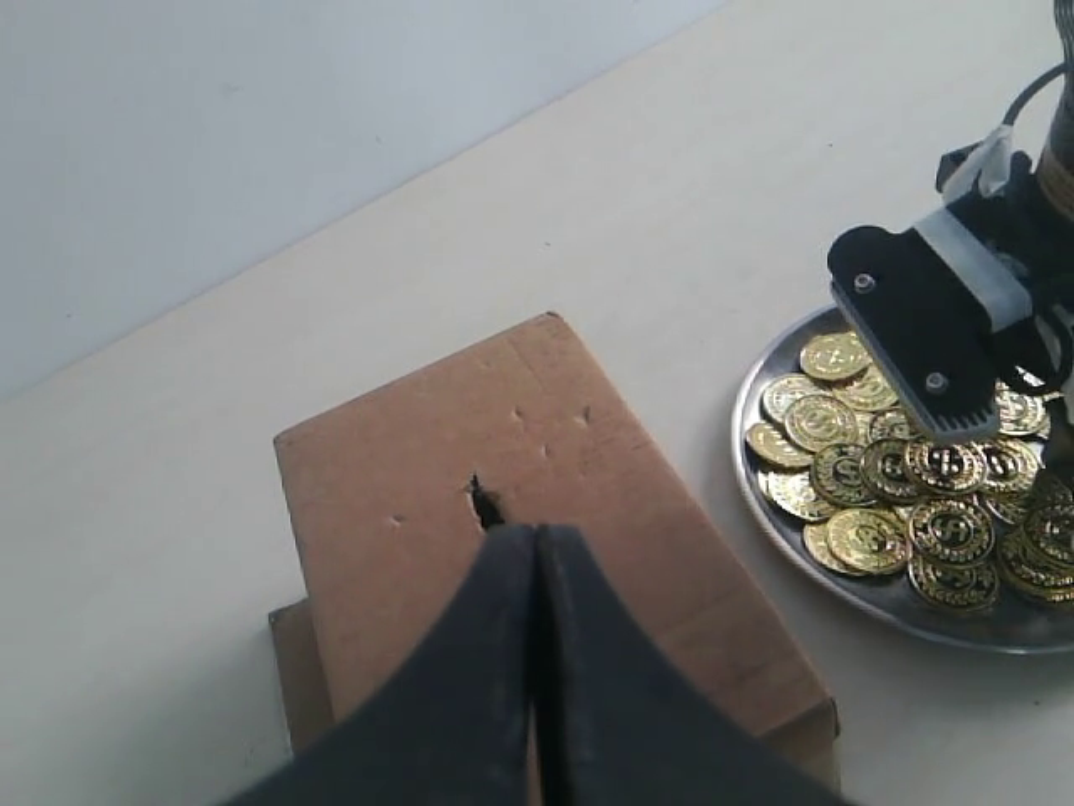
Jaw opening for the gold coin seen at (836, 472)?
22 millimetres
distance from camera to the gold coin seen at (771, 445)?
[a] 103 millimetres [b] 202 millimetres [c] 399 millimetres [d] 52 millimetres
[c]
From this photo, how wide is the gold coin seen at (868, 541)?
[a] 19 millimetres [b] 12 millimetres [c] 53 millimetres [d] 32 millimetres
[d]
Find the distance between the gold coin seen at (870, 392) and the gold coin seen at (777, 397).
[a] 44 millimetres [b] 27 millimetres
[a]
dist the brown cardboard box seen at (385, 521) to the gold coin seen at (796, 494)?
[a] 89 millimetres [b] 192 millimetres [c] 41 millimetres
[b]
